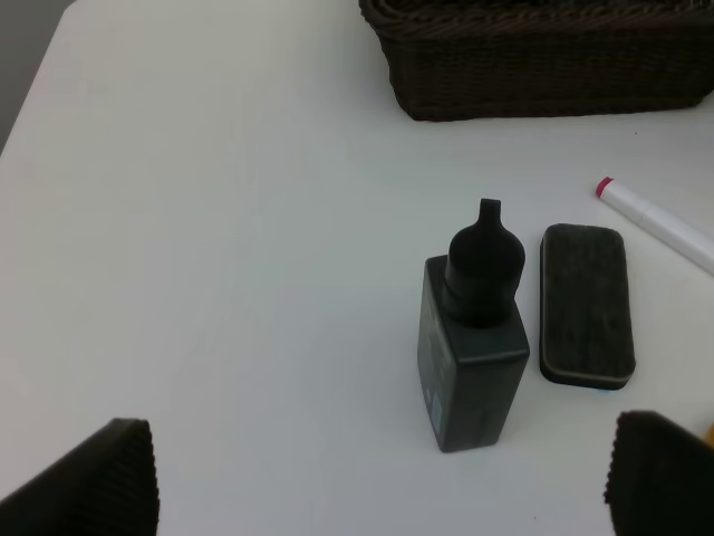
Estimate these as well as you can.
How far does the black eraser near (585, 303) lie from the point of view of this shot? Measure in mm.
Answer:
408 millimeters
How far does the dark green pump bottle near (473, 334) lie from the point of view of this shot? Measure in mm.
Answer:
301 millimeters
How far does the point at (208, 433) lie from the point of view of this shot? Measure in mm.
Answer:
390 millimeters
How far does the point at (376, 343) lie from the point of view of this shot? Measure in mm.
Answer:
421 millimeters
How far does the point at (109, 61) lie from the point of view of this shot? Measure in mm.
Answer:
590 millimeters
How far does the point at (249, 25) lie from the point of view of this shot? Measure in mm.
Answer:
615 millimeters
